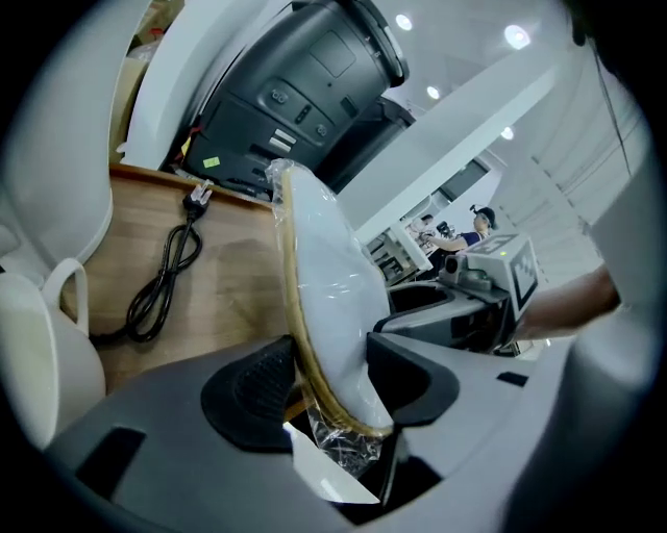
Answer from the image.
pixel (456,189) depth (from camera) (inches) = 174
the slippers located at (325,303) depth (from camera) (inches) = 4
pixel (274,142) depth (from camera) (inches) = 20
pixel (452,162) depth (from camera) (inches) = 20
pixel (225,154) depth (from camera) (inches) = 18
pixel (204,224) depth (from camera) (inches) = 7
